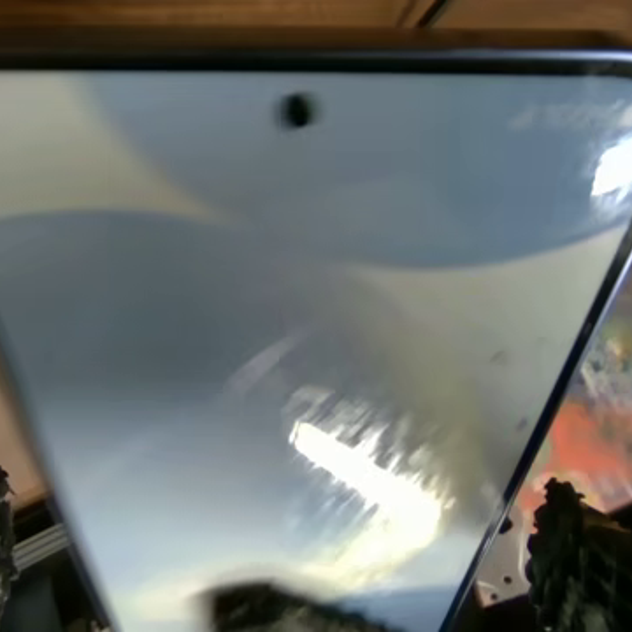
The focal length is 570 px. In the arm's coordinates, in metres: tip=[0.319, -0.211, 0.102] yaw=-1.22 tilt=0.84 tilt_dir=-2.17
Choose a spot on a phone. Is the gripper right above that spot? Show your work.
Phone: pixel (292, 244)
Where the gripper would land: (274, 518)
Offset right in the picture ~ 0.013 m
Offset up in the picture ~ 0.050 m
Picture right, in the arm's axes = (cos(yaw), sin(yaw)) = (cos(-1.22), sin(-1.22)) = (0.344, -0.939)
Picture up, in the arm's axes = (-sin(yaw), cos(yaw)) = (0.939, 0.344)
Move = offset right * picture right + offset up * picture up = 0.013 * (0.344, -0.939) + 0.050 * (0.939, 0.344) = (0.051, 0.005) m
Target = tip + move = (0.319, -0.211) + (0.051, 0.005) = (0.370, -0.206) m
Distance to move = sqrt(0.051**2 + 0.005**2) = 0.051 m
Lined up (within 0.02 m)? 0.051 >= 0.02, so no
